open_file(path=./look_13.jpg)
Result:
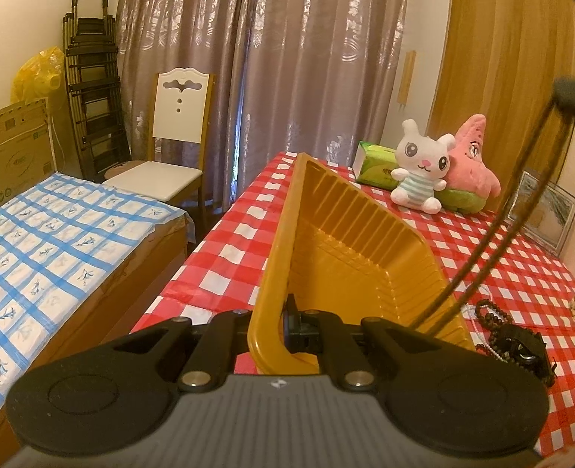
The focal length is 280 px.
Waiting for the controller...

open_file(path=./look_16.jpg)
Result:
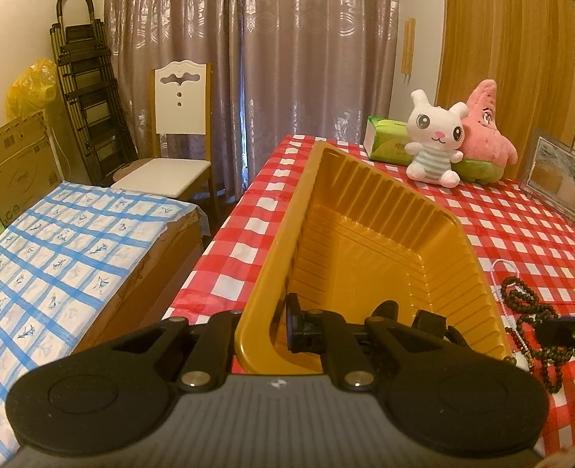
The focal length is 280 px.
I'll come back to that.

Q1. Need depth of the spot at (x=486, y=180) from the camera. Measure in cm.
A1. 52

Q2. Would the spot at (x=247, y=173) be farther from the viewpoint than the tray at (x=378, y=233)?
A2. Yes

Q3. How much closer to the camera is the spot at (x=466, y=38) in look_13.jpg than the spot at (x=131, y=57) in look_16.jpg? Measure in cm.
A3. 94

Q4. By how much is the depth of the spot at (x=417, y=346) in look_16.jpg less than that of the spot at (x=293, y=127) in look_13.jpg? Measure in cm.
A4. 142

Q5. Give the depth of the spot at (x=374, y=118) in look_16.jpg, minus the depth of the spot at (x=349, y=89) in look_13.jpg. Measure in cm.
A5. -74

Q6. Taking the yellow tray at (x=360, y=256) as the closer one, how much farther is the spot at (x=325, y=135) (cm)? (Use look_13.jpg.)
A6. 113

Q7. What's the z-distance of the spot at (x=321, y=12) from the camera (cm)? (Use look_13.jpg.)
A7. 113

